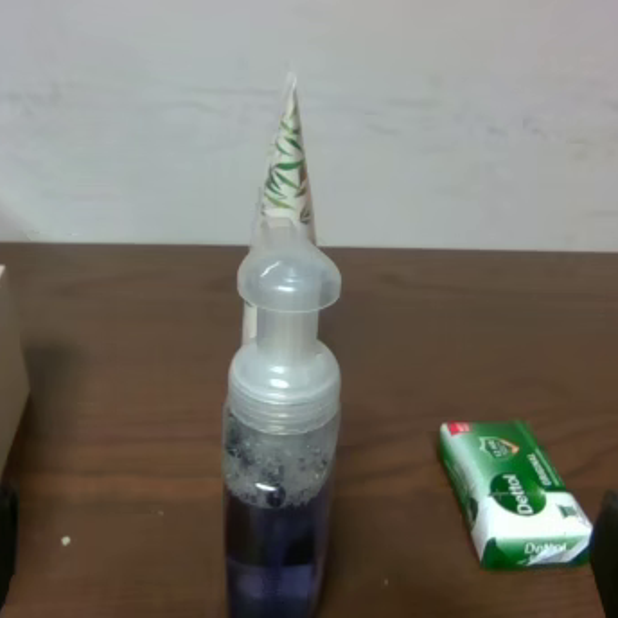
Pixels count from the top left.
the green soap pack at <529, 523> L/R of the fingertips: right
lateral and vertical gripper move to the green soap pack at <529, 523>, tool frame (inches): right 4.3 / down 5.3
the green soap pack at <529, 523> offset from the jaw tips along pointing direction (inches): 5.7
